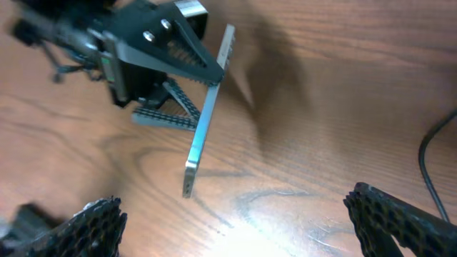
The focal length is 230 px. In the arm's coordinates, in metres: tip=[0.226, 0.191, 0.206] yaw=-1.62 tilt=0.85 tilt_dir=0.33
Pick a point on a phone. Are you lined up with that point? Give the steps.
Phone: at (207, 114)
Spot straight below the gripper: (294, 210)
Offset right in the picture ≈ -0.036 m
Offset up in the picture ≈ 0.068 m
Picture right, in the arm's axes = (cos(yaw), sin(yaw)) = (cos(-1.62), sin(-1.62)) = (-0.049, -0.999)
Picture up, in the arm's axes = (-sin(yaw), cos(yaw)) = (0.999, -0.049)
Move = offset right × picture right + offset up × picture up = -0.036 × (-0.049, -0.999) + 0.068 × (0.999, -0.049) = (0.070, 0.033) m
Goal = tip + move = (0.226, 0.191) + (0.070, 0.033) = (0.296, 0.224) m
Distance to move = √(0.070² + 0.033²) = 0.077 m
Lined up (within 0.02 m)? 0.077 ≥ 0.02, so no
